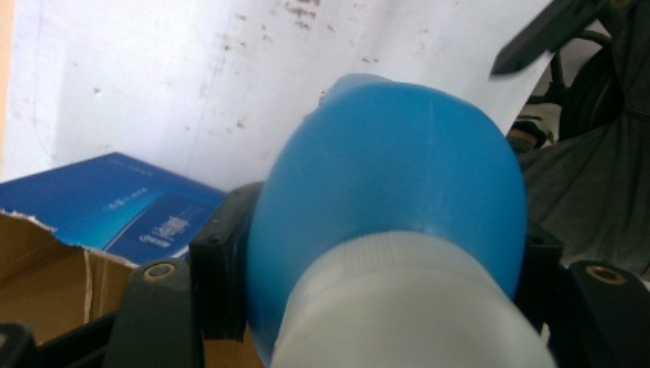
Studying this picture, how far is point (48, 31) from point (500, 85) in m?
0.456

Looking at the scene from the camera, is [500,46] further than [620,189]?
No

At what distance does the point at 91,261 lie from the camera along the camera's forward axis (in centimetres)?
22.4

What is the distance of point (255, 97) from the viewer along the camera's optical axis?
1.122 feet

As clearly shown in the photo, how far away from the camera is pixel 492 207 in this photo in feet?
0.250

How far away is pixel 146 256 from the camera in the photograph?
0.231m

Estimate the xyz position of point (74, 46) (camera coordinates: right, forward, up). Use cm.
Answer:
(-25.7, 33.7, 14.1)

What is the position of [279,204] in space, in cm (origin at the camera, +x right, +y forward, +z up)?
(-1.1, 8.0, -0.5)

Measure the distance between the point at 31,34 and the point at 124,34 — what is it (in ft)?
0.320

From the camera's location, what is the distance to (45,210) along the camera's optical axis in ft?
0.772

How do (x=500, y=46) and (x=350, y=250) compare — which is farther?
(x=500, y=46)

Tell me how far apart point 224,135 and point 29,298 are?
0.715ft

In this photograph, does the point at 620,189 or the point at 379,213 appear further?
the point at 620,189

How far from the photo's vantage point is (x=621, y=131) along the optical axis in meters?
0.485

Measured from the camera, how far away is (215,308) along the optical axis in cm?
8.0

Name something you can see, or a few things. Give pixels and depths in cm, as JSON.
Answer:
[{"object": "bottle", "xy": [391, 201], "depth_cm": 7.2}]

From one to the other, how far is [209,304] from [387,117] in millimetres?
62

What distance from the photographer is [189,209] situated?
12.23 inches
